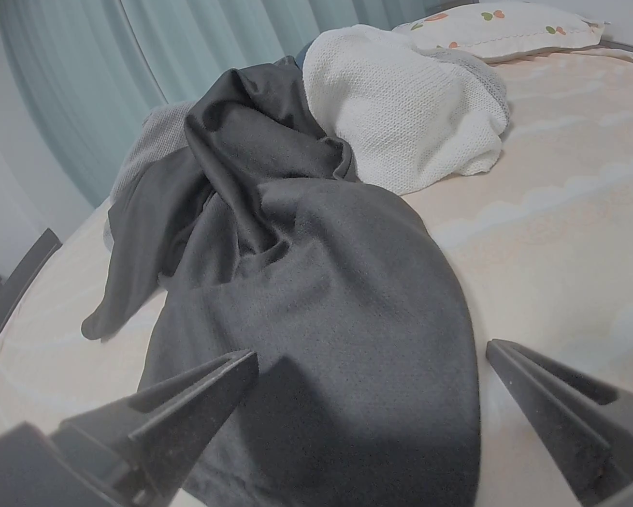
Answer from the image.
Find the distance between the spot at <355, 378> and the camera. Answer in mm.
83mm.
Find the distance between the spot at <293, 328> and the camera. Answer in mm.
106mm.
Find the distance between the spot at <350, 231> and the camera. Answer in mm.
114mm.
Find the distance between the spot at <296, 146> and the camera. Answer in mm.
175mm.
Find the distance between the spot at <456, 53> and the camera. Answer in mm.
152mm.
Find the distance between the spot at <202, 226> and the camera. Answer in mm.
178mm.
